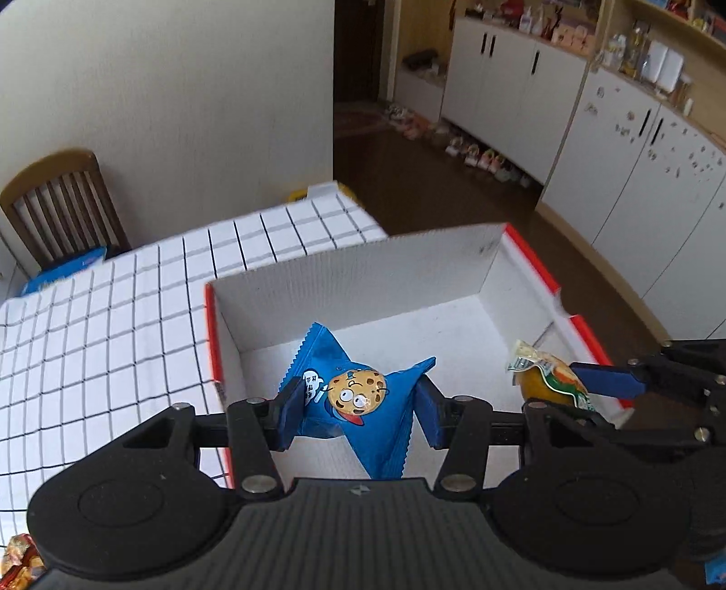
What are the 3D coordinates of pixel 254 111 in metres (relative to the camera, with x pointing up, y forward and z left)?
(0.616, 0.929, 0.336)

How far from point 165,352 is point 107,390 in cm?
8.5

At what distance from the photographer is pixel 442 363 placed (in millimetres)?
331

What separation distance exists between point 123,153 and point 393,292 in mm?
997

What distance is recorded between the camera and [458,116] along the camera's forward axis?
201.6 centimetres

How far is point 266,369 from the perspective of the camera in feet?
1.034

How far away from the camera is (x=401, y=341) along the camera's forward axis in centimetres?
34.3

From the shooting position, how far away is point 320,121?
1068 millimetres

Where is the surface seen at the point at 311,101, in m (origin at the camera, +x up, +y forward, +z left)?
(0.679, 0.994, 0.163)

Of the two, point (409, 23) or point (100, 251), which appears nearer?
point (100, 251)

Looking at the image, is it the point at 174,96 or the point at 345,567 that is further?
the point at 174,96

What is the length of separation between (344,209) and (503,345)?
0.282 meters

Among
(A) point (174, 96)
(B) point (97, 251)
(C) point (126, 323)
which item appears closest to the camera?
(C) point (126, 323)

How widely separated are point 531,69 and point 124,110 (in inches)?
73.88

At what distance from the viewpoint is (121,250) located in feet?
2.884

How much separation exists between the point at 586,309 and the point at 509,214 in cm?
70.4

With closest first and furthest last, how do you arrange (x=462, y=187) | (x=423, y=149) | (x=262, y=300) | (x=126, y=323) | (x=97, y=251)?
1. (x=262, y=300)
2. (x=126, y=323)
3. (x=97, y=251)
4. (x=462, y=187)
5. (x=423, y=149)

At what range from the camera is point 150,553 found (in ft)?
0.114

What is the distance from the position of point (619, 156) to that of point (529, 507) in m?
1.769

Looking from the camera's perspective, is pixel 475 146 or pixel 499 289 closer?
pixel 499 289

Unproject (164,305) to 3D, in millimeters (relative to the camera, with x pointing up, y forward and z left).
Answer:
(-2, 357, 231)

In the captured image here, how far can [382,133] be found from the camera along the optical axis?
229.2 centimetres

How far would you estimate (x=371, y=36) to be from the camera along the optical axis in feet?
7.073
